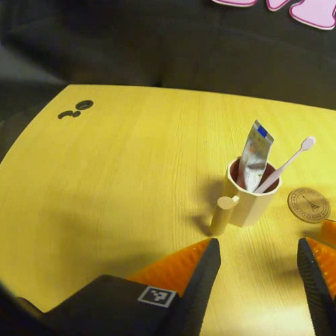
Prompt: From the camera, how far is the yellow wooden desktop seen at (102, 183)? (Unit: millimeters) Number only.
Response: 398

Prompt: Depth to the round brown coaster seen at (308, 205), please. (Unit: millimeters) Number only.
Response: 336

Prompt: I'd like the distance from the camera to the beige handled cup seen at (251, 202). (Unit: millimeters) Number only.
Response: 272

